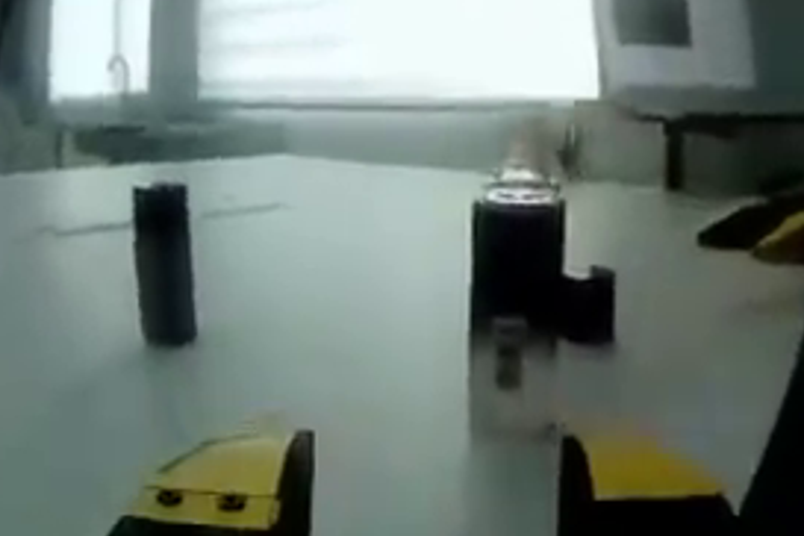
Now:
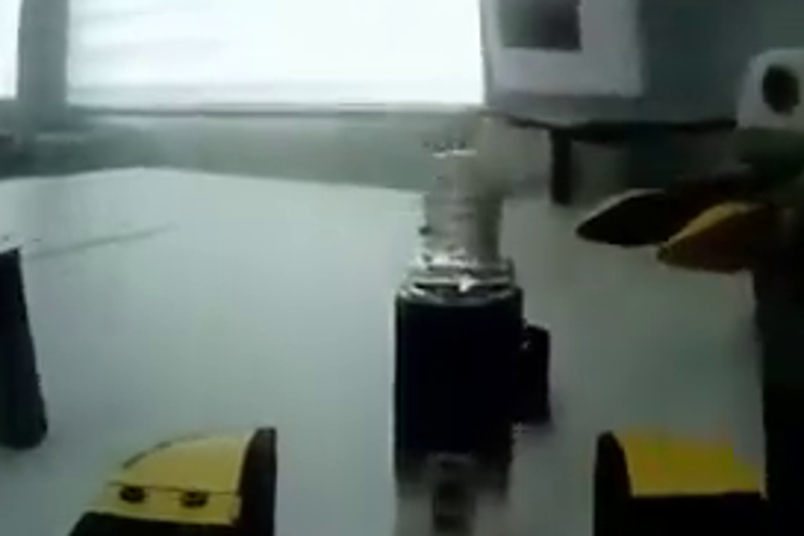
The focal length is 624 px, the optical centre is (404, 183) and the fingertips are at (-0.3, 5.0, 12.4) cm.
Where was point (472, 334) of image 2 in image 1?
[532, 247]
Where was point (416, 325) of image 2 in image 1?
[490, 249]
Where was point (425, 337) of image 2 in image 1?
[496, 249]
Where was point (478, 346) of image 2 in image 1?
[536, 257]
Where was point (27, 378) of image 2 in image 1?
[186, 291]
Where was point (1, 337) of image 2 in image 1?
[167, 255]
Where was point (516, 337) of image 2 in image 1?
[562, 256]
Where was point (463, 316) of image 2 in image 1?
[518, 227]
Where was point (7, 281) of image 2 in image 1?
[175, 209]
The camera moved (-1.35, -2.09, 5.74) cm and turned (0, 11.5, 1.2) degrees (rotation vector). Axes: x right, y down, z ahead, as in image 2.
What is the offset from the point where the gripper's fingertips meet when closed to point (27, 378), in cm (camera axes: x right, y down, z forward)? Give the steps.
Match in image 1: (186, 291)
Lens distortion: too large to triangulate
Estimated depth ≈ 22.2 cm
Right of the camera ≈ -16.1 cm
Down from the camera ≈ 8.4 cm
Offset = (right, down, depth) − fingertips = (-16.1, 8.4, 22.2) − (-0.3, 5.0, 12.4) = (-15.8, 3.4, 9.8) cm
Between the fingers? no
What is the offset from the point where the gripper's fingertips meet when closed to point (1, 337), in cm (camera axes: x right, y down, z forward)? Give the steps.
Match in image 1: (167, 255)
Lens distortion: too large to triangulate
Estimated depth ≈ 21.0 cm
Right of the camera ≈ -16.4 cm
Down from the camera ≈ 6.3 cm
Offset = (right, down, depth) − fingertips = (-16.4, 6.3, 21.0) − (-0.3, 5.0, 12.4) = (-16.1, 1.3, 8.6) cm
Between the fingers? no
